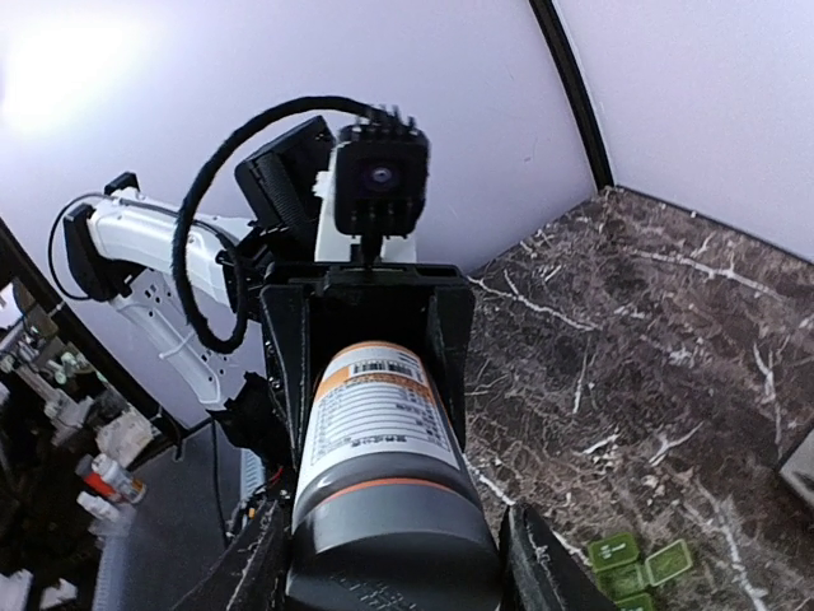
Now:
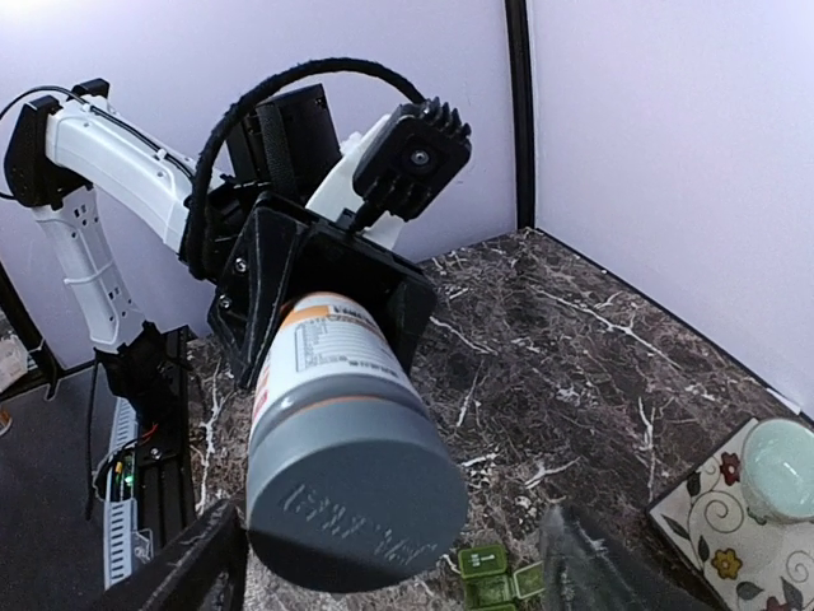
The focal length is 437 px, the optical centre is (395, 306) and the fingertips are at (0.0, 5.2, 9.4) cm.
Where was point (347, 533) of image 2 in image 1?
[383, 607]
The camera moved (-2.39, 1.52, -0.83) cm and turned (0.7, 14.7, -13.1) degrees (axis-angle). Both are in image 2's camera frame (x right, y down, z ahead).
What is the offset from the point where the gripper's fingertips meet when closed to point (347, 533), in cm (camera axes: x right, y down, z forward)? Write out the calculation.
In image 1: (383, 607)
Lens distortion: significant, but it mostly cancels in the depth
With the camera's turn undone = (383, 607) rotated by (-0.7, -14.7, 13.1) degrees = (192, 610)
Parallax in x = 192 - 347 = -155 px
Pixels from centre = 192 - 395 = -203 px
Depth = (focal length × move right - pixels from centre × move ahead) / parallax = (437 × (-2.39) - (-203) × (-0.83)) / (-155) = (-1044.43 - 168.49) / (-155) = -1212.92 / (-155) = 7.8 cm
Right of the camera ≈ -0.9 cm
Down from the camera ≈ 4.5 cm
From the fingertips = (right, down, depth) - fingertips = (-0.9, 4.5, 7.8) - (0.0, 5.2, 9.4) = (-0.9, -0.7, -1.6) cm
Between the fingers? maybe
